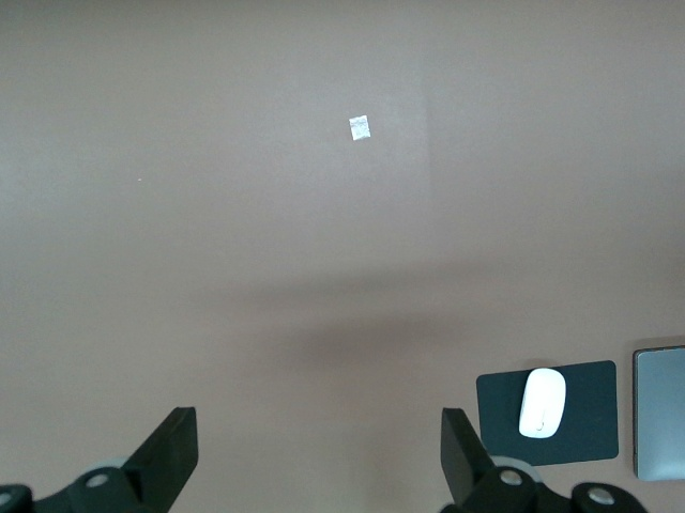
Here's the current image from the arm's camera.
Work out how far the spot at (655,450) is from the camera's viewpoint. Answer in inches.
about 25.3 inches
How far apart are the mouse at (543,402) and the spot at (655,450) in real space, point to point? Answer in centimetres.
about 20.4 centimetres
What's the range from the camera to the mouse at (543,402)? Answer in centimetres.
about 62.1 centimetres
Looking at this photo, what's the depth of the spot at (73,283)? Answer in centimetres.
about 62.6 centimetres
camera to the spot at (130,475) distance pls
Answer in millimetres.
about 113 millimetres
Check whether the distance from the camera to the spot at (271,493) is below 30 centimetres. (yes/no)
no
